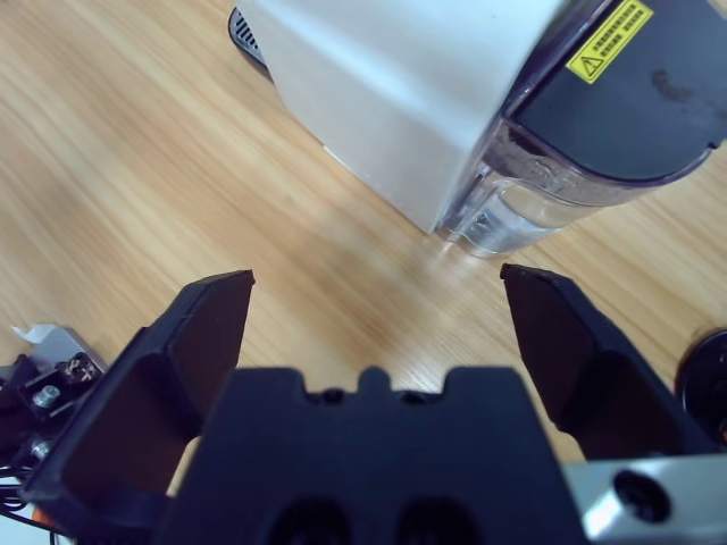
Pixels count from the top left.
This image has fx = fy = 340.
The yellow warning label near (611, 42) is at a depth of 13 centimetres.
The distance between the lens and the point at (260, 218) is 30 centimetres.
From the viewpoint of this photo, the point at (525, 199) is 16 centimetres away.
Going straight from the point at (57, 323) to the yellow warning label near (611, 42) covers 43 centimetres.
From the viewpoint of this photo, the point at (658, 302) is 28 centimetres away.
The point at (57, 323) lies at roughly 30 centimetres from the camera.
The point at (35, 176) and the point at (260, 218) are 23 centimetres apart.
